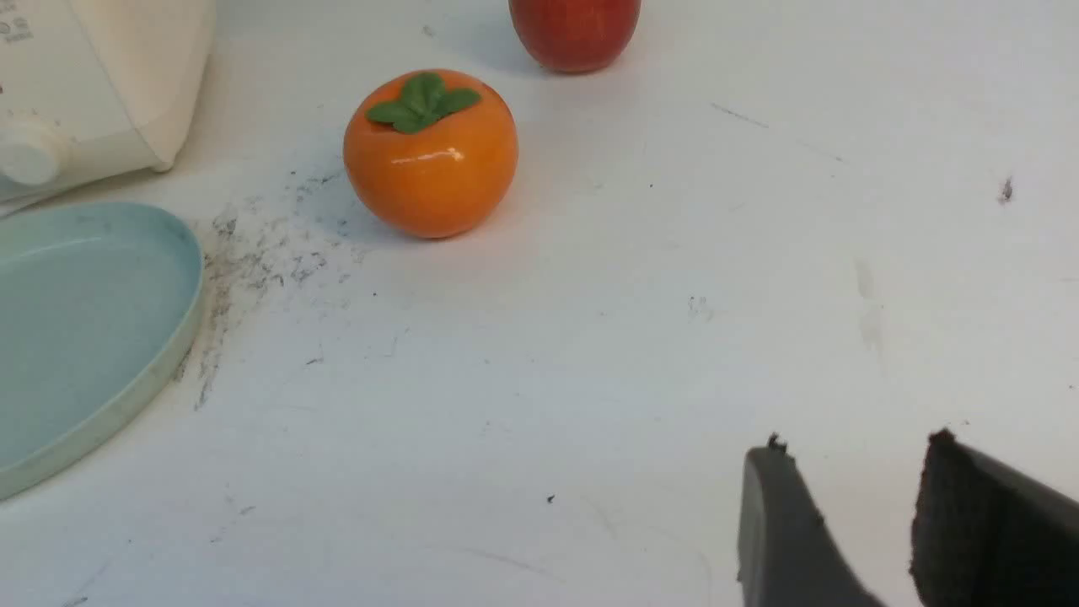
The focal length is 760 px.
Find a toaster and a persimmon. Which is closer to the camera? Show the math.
Toaster: at (103, 57), depth ≈ 39.3 cm
Persimmon: at (432, 129), depth ≈ 35.0 cm
Compare the depths: 35.0 < 39.3
Answer: persimmon
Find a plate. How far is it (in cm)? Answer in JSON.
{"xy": [99, 260], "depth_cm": 40.0}
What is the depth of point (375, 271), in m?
0.376
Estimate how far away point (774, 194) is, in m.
0.377
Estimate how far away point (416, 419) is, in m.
0.302
